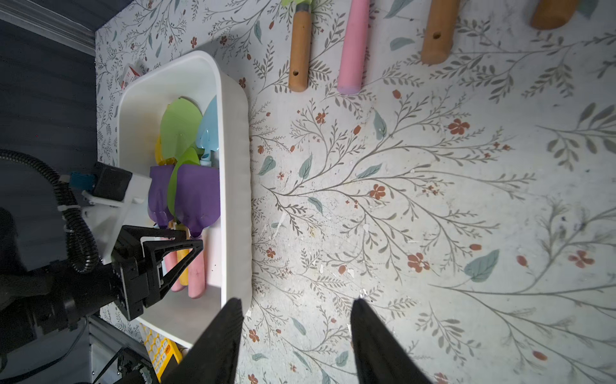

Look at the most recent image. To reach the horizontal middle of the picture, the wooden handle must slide left.
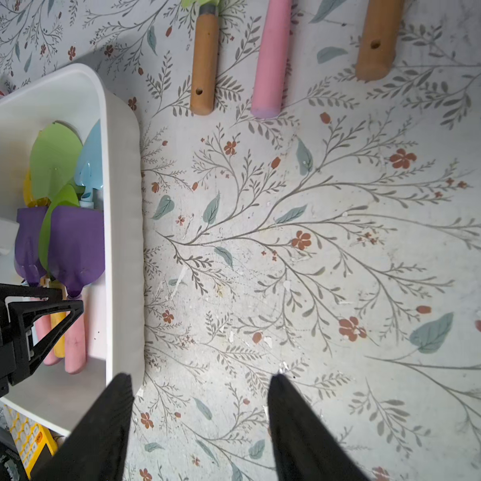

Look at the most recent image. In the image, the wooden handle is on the right.
